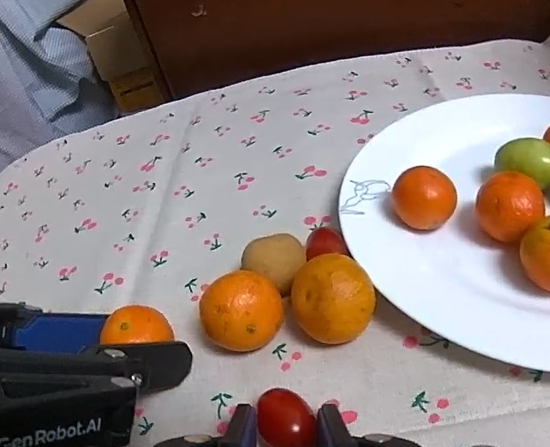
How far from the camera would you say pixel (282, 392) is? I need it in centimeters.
14.8 centimeters
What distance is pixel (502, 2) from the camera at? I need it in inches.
14.3 inches
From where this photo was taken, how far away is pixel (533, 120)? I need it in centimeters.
26.6 centimeters
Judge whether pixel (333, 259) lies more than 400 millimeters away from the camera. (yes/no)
no
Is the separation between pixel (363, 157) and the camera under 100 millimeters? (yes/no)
no
